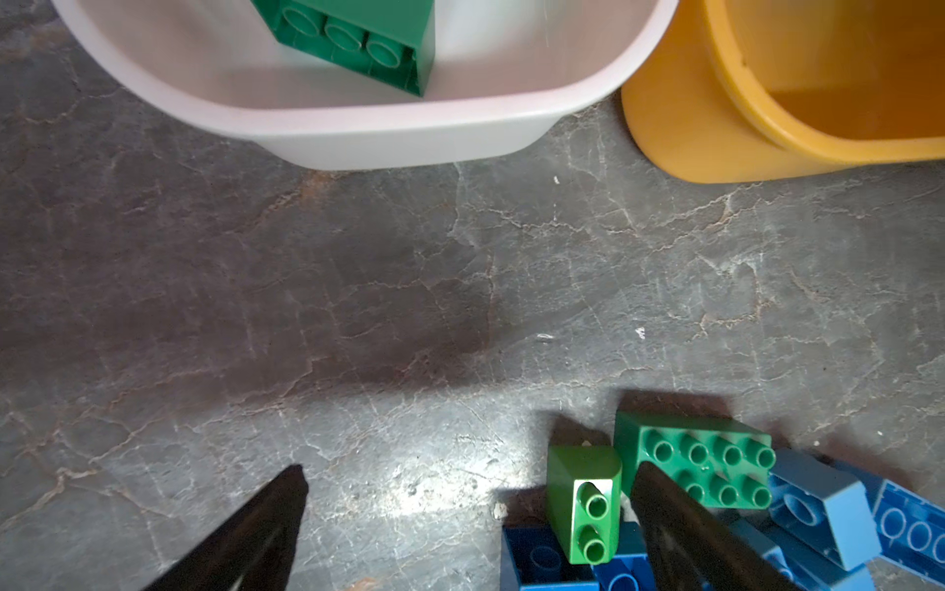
Need to align with the adjacent yellow container located at (736, 70): what's my horizontal and vertical correction?
Move 7.7 centimeters right and 9.8 centimeters up.
how far left or right do the fingers have to go to be in line with the dark blue lego located at (818, 508)
15.4 centimeters right, approximately.
whats the distance gripper tips -> the green lego located at (713, 454)
approx 12.2 centimeters
How far away along the pointing direction is the adjacent yellow container located at (736, 70) from the gripper fingertips?
About 4.7 centimeters.
L/R offset to the white container located at (152, 35) from the tips?
Roughly 8.4 centimeters left.
